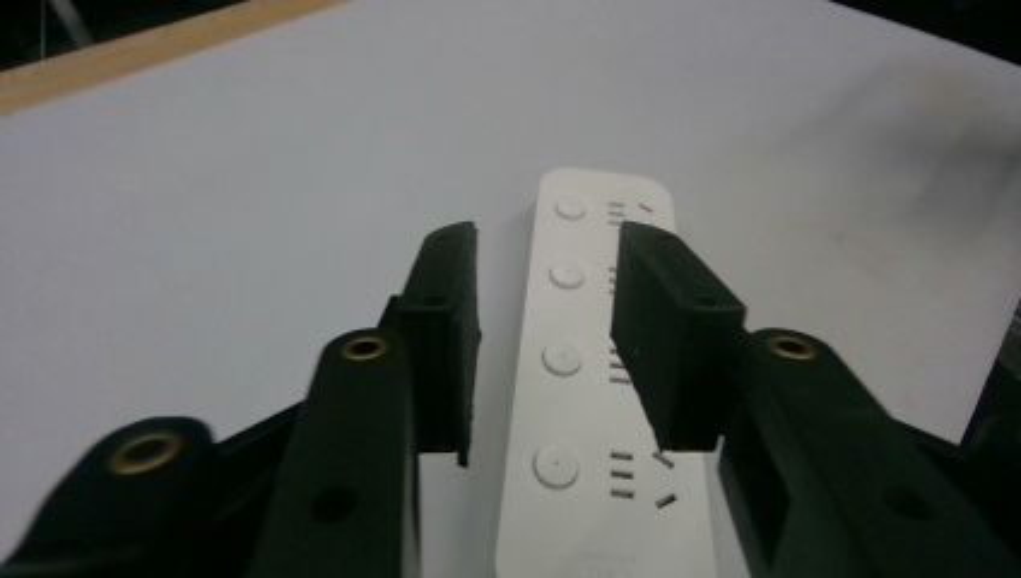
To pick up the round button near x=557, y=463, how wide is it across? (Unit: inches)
0.6 inches
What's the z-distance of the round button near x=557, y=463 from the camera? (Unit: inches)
6.9 inches
